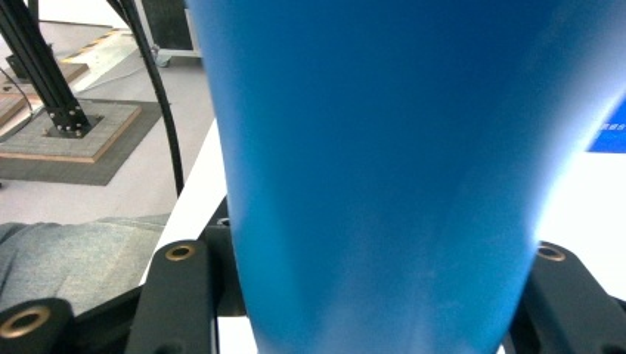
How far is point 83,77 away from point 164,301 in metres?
2.240

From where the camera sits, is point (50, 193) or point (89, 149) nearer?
point (50, 193)

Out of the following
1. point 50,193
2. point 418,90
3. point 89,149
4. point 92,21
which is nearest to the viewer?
point 418,90

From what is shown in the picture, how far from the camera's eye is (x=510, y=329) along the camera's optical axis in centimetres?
7.0

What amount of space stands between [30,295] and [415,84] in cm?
36.5

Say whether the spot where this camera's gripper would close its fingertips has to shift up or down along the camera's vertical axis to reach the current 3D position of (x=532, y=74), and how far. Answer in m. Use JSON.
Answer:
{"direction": "up", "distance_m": 0.018}

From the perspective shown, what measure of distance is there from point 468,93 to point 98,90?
2.077 meters

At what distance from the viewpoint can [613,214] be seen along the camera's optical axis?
226 mm

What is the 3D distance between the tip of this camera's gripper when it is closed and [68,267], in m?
0.303

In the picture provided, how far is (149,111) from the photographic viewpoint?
5.113ft

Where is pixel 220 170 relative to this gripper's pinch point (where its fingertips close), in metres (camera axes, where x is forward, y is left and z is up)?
(0.141, 0.081, 0.011)

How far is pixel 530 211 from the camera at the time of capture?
0.156 ft

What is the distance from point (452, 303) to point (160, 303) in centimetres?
5.3

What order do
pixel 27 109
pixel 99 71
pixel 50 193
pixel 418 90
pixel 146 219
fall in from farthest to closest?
pixel 99 71 > pixel 27 109 > pixel 50 193 > pixel 146 219 > pixel 418 90

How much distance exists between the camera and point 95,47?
6.952 feet

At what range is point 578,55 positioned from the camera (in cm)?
3.5

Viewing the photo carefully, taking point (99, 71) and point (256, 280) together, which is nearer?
point (256, 280)

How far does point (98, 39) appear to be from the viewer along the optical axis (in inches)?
88.14

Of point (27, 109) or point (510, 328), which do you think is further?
point (27, 109)

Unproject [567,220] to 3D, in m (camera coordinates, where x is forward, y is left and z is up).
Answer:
(0.221, -0.177, -0.031)

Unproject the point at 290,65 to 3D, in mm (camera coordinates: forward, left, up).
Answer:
(36, 3, 12)

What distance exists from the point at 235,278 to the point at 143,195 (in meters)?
1.219

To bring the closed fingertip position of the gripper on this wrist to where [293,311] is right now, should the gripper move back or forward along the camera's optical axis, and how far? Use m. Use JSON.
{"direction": "back", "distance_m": 0.051}

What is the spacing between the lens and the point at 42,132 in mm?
1358

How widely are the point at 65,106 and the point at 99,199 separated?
475 mm

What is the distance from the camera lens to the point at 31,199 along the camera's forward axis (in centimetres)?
111.4

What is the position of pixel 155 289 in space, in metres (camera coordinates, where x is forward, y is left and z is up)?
(0.063, 0.031, -0.023)
